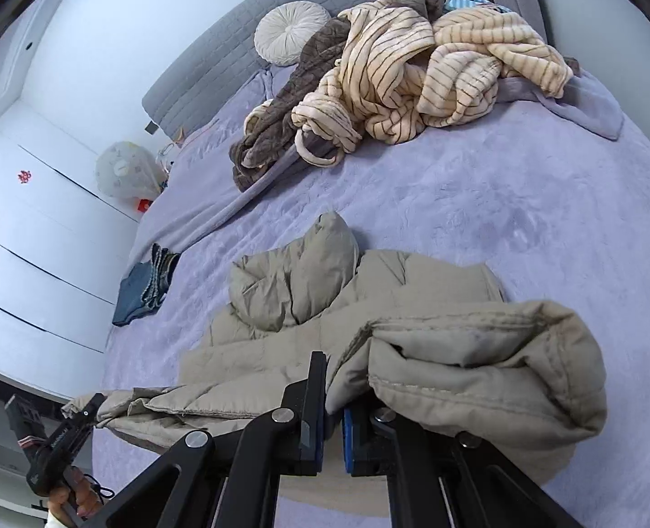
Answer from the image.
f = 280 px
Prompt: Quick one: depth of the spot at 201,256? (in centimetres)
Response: It's 67.1 centimetres away.

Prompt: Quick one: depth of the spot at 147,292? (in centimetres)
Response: It's 71.9 centimetres away.

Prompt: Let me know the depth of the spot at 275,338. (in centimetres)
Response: 37.7 centimetres.

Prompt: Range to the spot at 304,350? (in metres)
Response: The spot at 304,350 sits about 0.332 metres away.

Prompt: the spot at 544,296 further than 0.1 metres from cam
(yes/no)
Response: Yes.

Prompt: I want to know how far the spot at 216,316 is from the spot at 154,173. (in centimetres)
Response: Approximately 208.2 centimetres.

